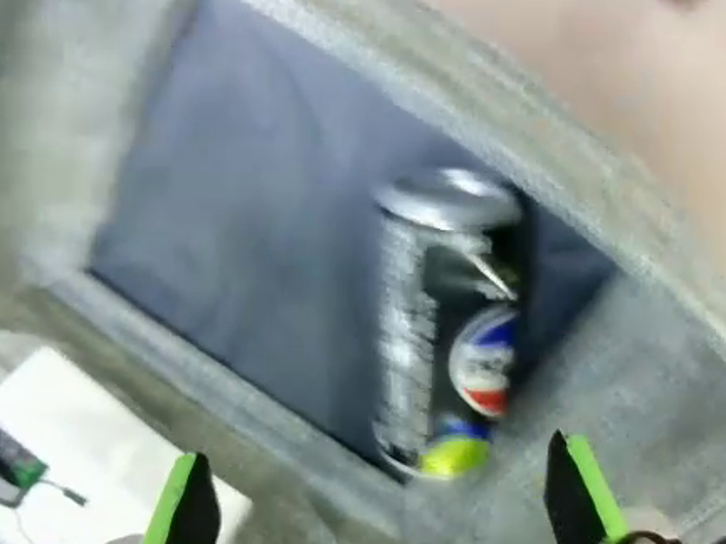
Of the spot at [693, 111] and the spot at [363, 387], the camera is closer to the spot at [693, 111].
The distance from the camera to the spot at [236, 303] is 27.3 centimeters.
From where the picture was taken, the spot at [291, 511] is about 27.6 centimeters away.
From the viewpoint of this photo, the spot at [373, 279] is 25.5 centimeters away.
